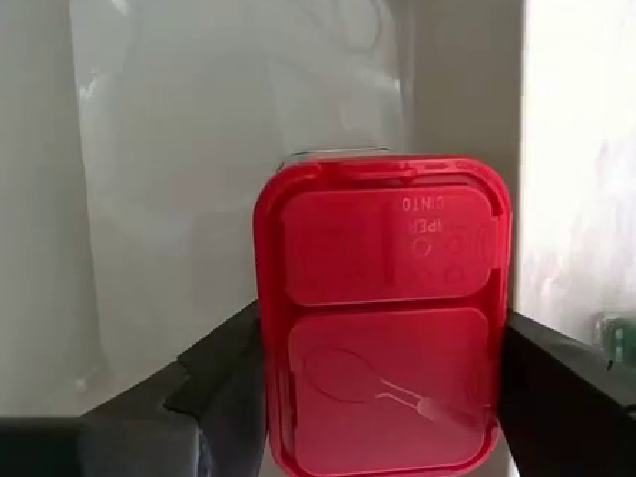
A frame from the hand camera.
As seen in the photo, which lies farther from the camera: the point at column 391, row 73 or the point at column 328, row 473? The point at column 391, row 73 is further.
I wonder if the point at column 317, row 257 is further away from the camera than the point at column 17, row 381. (yes/no) no
depth of the point at column 308, row 133 The camera is 17.7 cm from the point at column 308, row 133.
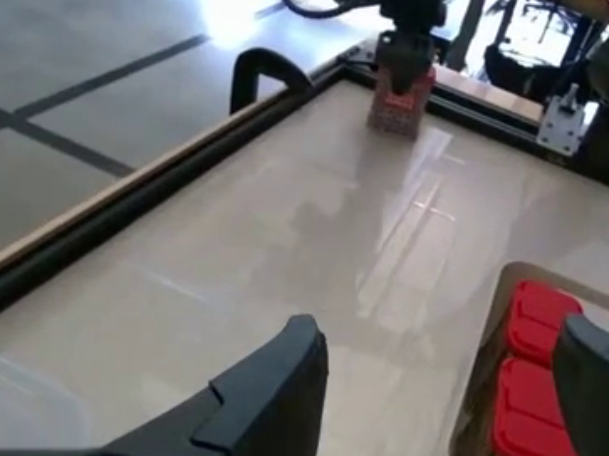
As seen in the photo, which lies farther from the camera: the point at column 2, row 111 or the point at column 507, row 247? The point at column 2, row 111 is further.
I wonder if the point at column 29, row 79 is further away from the camera than the point at column 331, row 272. (yes/no) yes
depth of the point at column 292, row 155 The camera is 59.0 cm from the point at column 292, row 155.
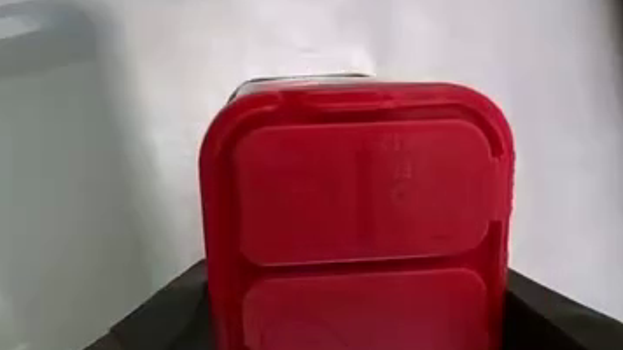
As seen in the photo, which lies farther from the camera: the point at column 497, row 230 or the point at column 60, row 114? The point at column 60, row 114 is further.
I wonder if the point at column 391, row 177 is further away from the camera than the point at column 144, row 27. (yes/no) no
depth of the point at column 233, row 109 The camera is 8.3 cm from the point at column 233, row 109.
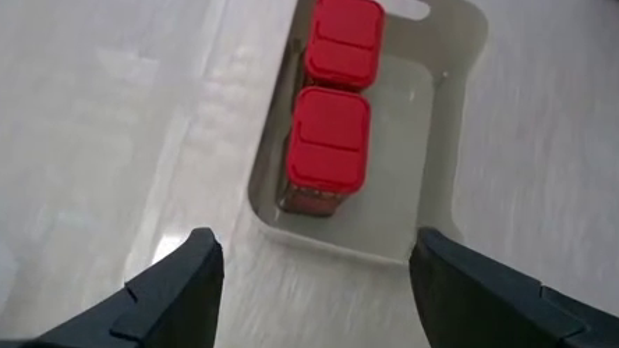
As seen in the photo, which lies farther from the camera: the point at column 102, row 198 or the point at column 307, row 127? The point at column 102, row 198 is further.
I wonder if the point at column 170, row 71 is further away from the camera than the point at column 71, row 279. (yes/no) yes
depth of the point at column 358, row 84 The camera is 29.5 cm from the point at column 358, row 84.
